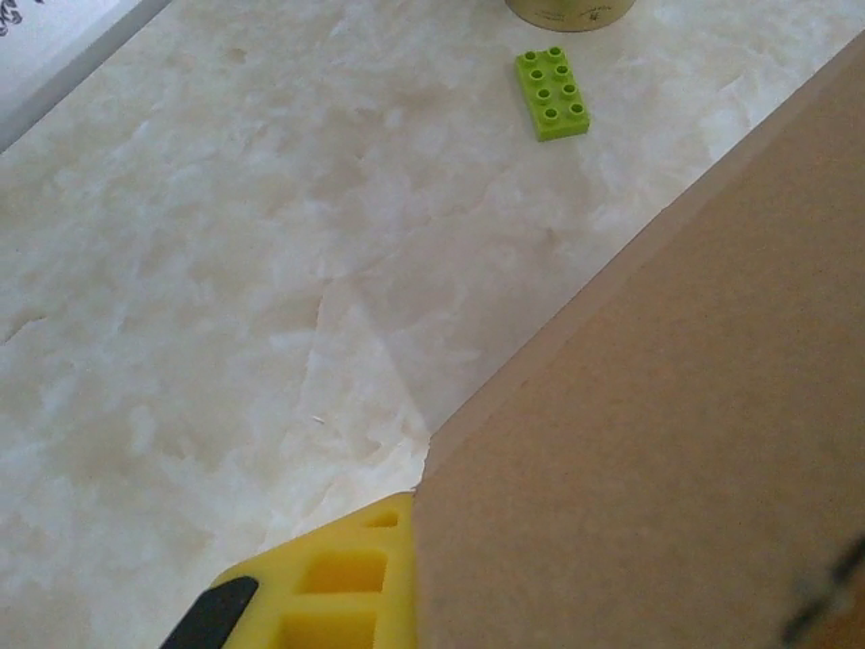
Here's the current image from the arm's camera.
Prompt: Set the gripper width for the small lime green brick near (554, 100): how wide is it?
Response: ~3.2 centimetres

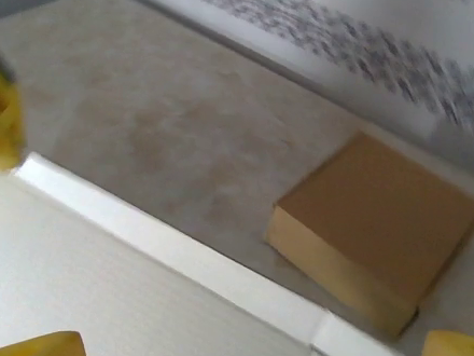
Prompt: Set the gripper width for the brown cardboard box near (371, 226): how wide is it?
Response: ~14.5 centimetres

